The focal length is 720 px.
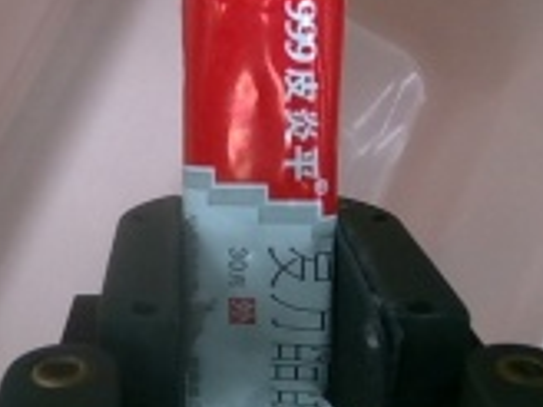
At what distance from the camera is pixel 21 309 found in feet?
0.817

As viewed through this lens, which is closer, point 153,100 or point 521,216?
point 521,216

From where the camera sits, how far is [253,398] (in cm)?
9.4

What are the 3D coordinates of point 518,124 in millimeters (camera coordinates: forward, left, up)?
(233, -75, 25)

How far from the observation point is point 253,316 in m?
0.094

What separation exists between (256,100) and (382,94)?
0.707 ft

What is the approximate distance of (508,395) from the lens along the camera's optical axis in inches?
2.63

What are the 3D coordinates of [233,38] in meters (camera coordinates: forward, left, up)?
(0.092, 0.005, 0.021)

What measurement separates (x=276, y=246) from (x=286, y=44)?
2.6 centimetres

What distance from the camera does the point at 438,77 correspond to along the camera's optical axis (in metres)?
0.299

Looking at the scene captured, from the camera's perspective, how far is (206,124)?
3.67 inches

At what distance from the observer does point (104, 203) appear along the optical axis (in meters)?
0.262

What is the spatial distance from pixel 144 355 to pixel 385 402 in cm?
2.5

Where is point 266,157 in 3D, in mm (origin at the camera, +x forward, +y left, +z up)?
(94, 1, 6)

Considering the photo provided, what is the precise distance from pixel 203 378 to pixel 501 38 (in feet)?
0.660

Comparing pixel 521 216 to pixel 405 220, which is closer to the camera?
pixel 521 216

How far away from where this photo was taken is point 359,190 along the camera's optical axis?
0.960ft

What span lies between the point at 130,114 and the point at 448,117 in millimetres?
123

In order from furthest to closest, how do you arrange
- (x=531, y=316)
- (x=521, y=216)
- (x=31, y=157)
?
1. (x=31, y=157)
2. (x=521, y=216)
3. (x=531, y=316)

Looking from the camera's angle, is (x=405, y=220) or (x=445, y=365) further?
(x=405, y=220)

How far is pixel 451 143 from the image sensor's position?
0.275 meters

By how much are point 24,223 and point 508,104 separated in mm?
171

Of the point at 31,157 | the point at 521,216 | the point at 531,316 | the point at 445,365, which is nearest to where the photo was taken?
the point at 445,365
